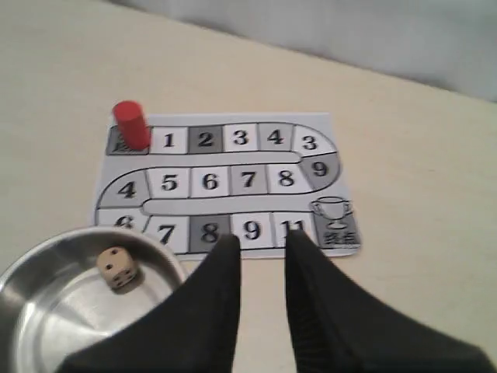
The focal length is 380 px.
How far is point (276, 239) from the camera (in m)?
0.417
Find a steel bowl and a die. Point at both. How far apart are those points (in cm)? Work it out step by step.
Steel bowl: pixel (59, 307), depth ≈ 36.5 cm
Die: pixel (116, 266), depth ≈ 36.4 cm
Offset in the image plane ≈ 6.7 cm
Depth offset = 36.5 − 36.4 = 0.1 cm
Distance = √(offset in the image plane² + depth offset²) = √(6.7² + 0.1²) = 6.7 cm
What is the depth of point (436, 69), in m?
0.562
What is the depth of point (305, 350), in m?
0.085
